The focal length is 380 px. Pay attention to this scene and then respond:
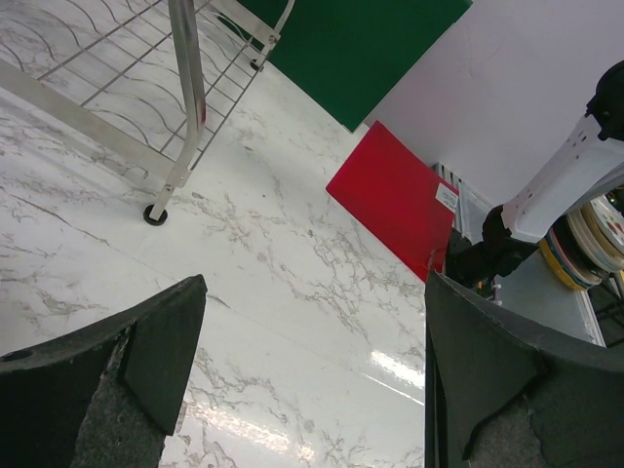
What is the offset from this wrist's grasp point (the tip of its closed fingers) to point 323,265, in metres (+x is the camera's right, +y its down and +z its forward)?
(0.009, 0.023, 0.372)

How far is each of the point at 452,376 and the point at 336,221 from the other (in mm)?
471

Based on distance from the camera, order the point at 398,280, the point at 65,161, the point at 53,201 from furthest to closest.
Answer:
the point at 398,280
the point at 65,161
the point at 53,201

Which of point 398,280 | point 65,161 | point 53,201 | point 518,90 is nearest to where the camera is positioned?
point 53,201

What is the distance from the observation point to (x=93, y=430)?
0.247 ft

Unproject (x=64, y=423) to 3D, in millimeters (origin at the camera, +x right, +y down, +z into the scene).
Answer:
(-45, 33, 67)

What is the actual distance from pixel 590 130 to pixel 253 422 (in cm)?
51.3

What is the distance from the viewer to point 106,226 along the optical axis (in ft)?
1.231

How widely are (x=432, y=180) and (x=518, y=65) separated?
26.9 centimetres

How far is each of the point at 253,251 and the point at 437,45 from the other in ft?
1.829

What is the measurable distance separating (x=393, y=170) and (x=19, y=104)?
0.588m

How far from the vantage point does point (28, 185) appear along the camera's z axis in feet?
1.154

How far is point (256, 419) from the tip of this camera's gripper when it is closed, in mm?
277

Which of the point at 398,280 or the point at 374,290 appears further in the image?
the point at 398,280

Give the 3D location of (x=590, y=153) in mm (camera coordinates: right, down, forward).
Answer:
(337, -101, 468)

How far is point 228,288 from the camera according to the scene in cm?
42.1

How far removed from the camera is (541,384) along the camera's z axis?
0.071 m

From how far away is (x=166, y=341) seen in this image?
0.364 feet

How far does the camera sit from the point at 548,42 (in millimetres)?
695

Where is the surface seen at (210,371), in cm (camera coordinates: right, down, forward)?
(-10.3, 13.1, 36.4)

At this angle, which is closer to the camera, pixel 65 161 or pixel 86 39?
pixel 65 161

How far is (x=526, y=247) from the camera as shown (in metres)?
0.599

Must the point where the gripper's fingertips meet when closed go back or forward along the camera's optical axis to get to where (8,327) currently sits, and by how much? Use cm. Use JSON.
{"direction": "forward", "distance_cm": 14.3}

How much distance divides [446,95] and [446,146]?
4.98 inches

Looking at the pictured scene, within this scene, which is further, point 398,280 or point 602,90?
point 398,280

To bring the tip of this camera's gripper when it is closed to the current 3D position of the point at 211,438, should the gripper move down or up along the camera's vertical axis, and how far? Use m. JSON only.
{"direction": "down", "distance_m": 0.162}

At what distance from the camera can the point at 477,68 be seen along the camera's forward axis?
0.747m
